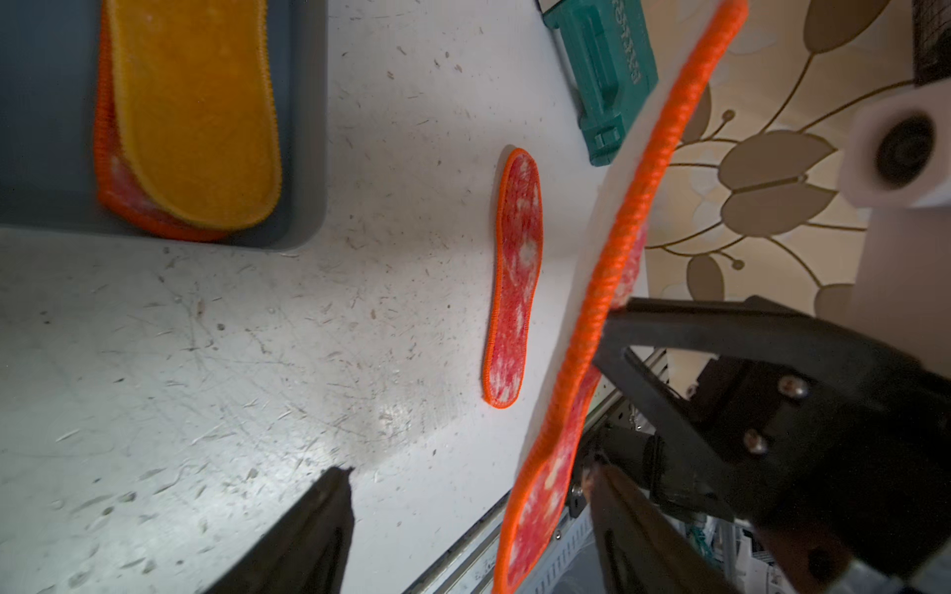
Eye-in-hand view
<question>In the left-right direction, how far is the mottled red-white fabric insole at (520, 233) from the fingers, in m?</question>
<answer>Right 0.047 m.</answer>
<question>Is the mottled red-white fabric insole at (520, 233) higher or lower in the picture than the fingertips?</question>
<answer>Higher.</answer>
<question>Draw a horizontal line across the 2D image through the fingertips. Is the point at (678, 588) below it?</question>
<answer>Yes.</answer>
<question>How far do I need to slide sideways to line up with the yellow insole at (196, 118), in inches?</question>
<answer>Left 5.1 in.</answer>
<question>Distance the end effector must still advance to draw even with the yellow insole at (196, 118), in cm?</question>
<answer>11.1 cm.</answer>
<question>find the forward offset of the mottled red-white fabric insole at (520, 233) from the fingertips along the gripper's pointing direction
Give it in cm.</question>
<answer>26.5 cm.</answer>
